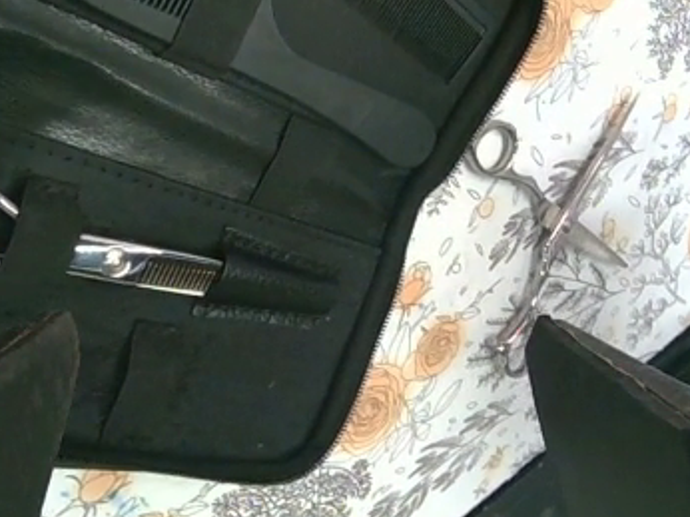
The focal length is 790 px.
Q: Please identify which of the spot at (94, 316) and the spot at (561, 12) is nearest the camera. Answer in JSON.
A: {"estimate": "spot at (94, 316)"}
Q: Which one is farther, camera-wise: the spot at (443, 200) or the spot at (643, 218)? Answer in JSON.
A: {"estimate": "spot at (643, 218)"}
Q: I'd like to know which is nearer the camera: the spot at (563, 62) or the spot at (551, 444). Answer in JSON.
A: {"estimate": "spot at (551, 444)"}
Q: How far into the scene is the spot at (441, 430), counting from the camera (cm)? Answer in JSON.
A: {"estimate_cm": 36.9}
